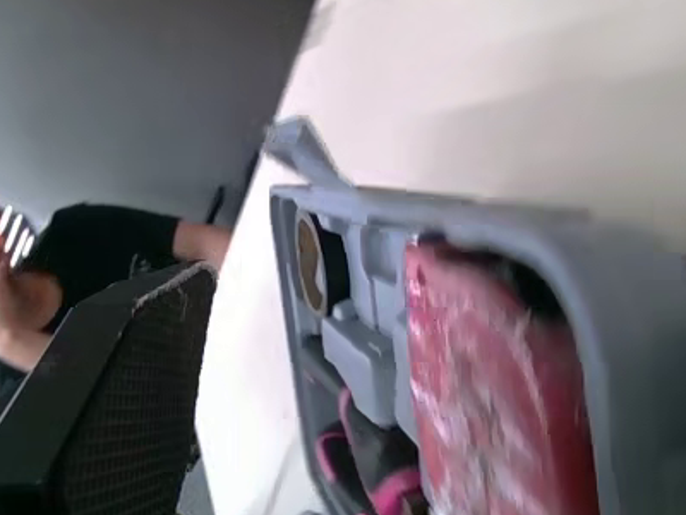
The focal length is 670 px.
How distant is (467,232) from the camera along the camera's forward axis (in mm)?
93

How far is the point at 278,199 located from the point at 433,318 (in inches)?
5.72

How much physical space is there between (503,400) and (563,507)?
1.4 centimetres

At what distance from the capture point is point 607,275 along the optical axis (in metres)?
0.069

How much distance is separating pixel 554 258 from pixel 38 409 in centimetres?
5.3

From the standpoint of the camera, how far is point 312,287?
0.218 meters

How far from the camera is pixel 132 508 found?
7.0 centimetres

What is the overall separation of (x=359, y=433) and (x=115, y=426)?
0.128 metres

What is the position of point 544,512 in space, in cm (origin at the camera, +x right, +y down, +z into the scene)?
(2.2, 2.8, 7.3)

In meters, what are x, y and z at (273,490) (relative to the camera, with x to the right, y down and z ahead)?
(-0.040, 0.135, 0.398)

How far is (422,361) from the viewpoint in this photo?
0.109 m

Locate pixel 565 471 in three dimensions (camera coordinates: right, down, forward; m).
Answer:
(0.023, 0.022, 0.070)

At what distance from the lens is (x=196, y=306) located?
95 millimetres

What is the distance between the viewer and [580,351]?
0.067m

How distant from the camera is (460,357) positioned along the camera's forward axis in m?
0.092

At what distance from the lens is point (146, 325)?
0.251 ft

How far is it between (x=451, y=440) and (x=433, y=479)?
15mm
